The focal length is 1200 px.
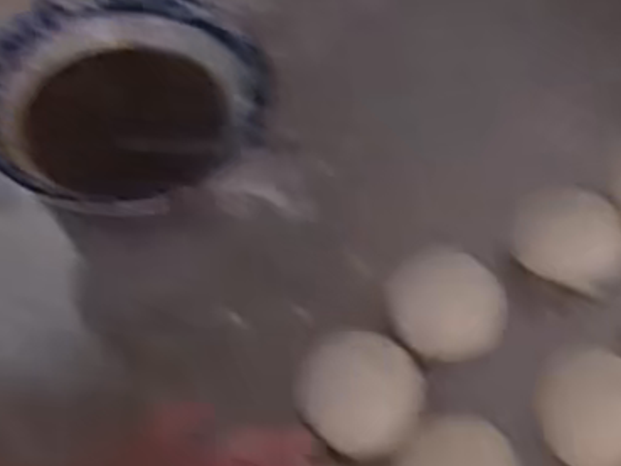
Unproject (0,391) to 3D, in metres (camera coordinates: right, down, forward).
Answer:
(-0.168, 0.086, 0.671)

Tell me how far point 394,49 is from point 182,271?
229 mm

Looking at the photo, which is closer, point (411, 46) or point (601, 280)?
point (601, 280)

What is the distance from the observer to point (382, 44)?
0.834 meters

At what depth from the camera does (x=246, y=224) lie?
729mm

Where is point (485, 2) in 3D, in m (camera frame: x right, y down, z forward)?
(0.127, -0.167, 0.870)

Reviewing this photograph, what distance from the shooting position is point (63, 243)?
72.4 centimetres

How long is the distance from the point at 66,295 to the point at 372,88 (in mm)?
239

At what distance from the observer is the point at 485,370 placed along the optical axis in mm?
670

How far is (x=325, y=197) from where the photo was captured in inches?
29.19

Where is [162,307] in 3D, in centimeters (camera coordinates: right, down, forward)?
(-8.4, 4.2, 69.8)

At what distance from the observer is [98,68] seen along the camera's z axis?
0.765 meters

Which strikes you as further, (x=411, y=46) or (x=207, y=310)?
(x=411, y=46)

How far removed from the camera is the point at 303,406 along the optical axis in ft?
2.071

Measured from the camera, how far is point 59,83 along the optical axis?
29.77 inches

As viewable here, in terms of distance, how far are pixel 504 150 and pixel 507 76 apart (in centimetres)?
8.2

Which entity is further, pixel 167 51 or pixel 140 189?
pixel 167 51

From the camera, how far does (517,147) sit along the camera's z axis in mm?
749

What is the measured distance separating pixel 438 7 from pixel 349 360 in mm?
329

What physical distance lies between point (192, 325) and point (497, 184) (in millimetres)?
201

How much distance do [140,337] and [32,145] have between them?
135 millimetres
